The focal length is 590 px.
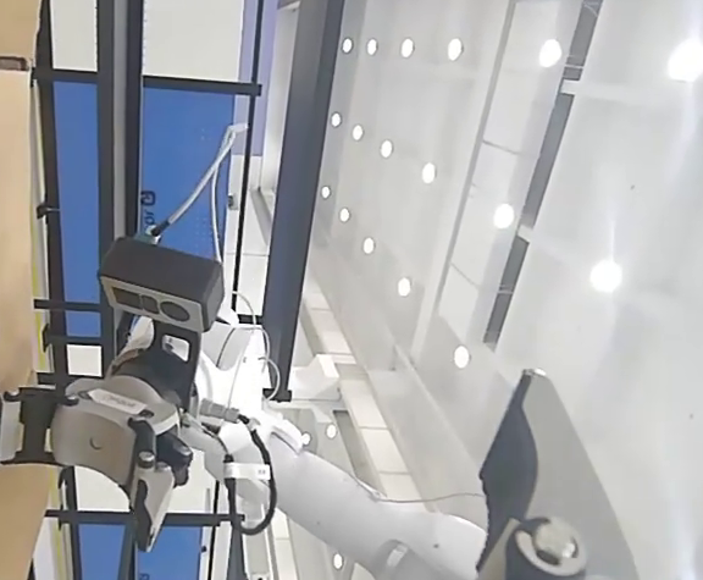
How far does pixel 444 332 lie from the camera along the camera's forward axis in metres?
6.754

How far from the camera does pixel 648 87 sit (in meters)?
5.301

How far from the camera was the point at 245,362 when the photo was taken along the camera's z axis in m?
0.485

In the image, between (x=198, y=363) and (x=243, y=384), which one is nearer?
(x=198, y=363)

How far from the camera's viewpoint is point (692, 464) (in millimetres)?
4743

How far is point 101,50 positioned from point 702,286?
5.035 meters

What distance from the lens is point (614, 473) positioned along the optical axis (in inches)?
203.80

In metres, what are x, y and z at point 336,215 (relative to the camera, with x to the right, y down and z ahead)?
(-0.212, -0.963, 7.882)

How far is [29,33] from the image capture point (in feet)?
1.164

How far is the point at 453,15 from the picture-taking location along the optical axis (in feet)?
22.681

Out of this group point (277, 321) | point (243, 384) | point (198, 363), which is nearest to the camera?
point (198, 363)

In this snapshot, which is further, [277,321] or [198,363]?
[277,321]

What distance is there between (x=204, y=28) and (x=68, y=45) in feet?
2.135

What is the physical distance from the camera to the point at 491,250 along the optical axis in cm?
638.5

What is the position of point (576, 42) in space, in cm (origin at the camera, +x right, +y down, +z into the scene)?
(198.1, -219.8, 584.4)

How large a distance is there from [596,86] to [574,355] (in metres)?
2.343

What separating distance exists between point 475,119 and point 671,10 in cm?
187.2

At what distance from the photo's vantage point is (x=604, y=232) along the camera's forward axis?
551.5 centimetres

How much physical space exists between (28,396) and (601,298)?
5.663 metres

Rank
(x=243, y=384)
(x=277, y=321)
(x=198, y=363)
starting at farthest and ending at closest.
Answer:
(x=277, y=321) > (x=243, y=384) > (x=198, y=363)

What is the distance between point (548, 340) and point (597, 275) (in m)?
0.721

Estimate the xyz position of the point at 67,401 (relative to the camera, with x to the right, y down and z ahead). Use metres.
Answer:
(-0.164, 0.064, 0.315)
